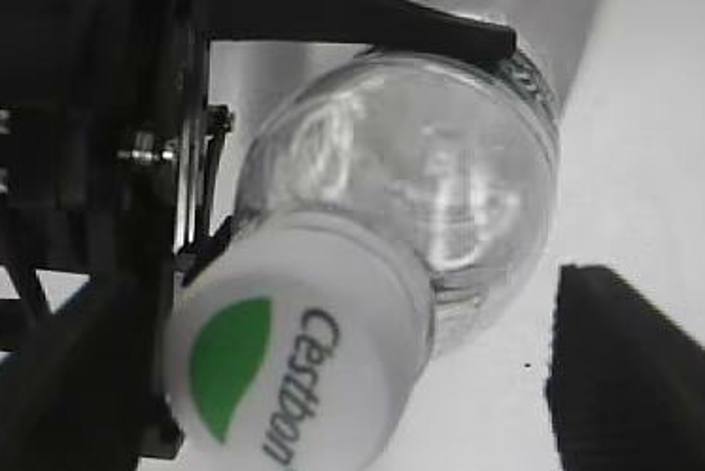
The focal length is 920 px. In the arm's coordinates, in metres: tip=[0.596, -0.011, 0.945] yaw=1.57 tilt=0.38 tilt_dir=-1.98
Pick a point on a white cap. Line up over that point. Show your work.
White cap: at (297, 341)
Going straight down, the gripper lands at: (348, 340)
Offset right in the picture ≈ 0.002 m
Offset up in the picture ≈ 0.011 m
Picture right, in the arm's axes = (cos(yaw), sin(yaw)) = (cos(1.57), sin(1.57)) = (0.001, 1.000)
Picture up, in the arm's axes = (-sin(yaw), cos(yaw)) = (-1.000, 0.001)
Move = offset right * picture right + offset up * picture up = 0.002 * (0.001, 1.000) + 0.011 * (-1.000, 0.001) = (-0.011, 0.002) m
Target = tip + move = (0.596, -0.011) + (-0.011, 0.002) = (0.585, -0.009) m
Distance to move = sqrt((-0.011)^2 + 0.002^2) = 0.011 m
Lined up before the move (within 0.02 m)? 0.011 < 0.02, so yes
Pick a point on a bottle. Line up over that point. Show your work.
Bottle: at (397, 184)
Going straight down, the gripper lands at: (348, 340)
Offset right in the picture ≈ -0.002 m
Offset up in the picture ≈ 0.011 m
Picture right, in the arm's axes = (cos(yaw), sin(yaw)) = (cos(1.57), sin(1.57)) = (0.001, 1.000)
Picture up, in the arm's axes = (-sin(yaw), cos(yaw)) = (-1.000, 0.001)
Move = offset right * picture right + offset up * picture up = -0.002 * (0.001, 1.000) + 0.011 * (-1.000, 0.001) = (-0.011, -0.002) m
Target = tip + move = (0.596, -0.011) + (-0.011, -0.002) = (0.585, -0.013) m
Distance to move = sqrt((-0.011)^2 + (-0.002)^2) = 0.011 m
Lined up before the move (within 0.02 m)? 0.011 < 0.02, so yes
